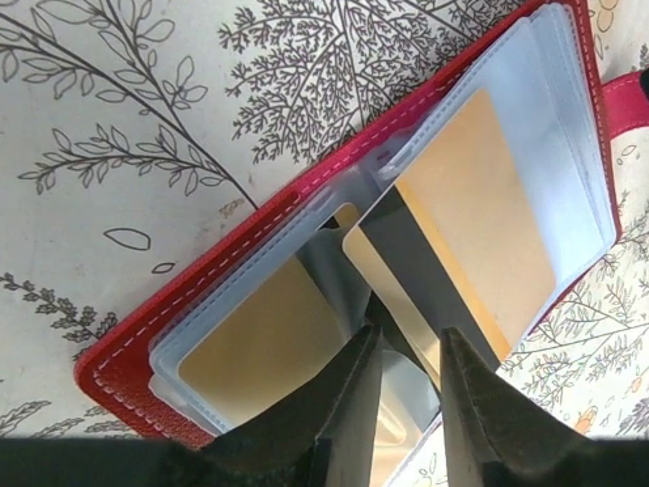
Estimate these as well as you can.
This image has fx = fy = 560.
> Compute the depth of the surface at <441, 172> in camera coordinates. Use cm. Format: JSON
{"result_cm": 13.6}
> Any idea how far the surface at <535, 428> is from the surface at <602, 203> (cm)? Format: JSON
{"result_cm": 13.0}
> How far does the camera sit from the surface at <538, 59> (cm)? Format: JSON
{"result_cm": 14.5}
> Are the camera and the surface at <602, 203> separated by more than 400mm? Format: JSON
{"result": false}
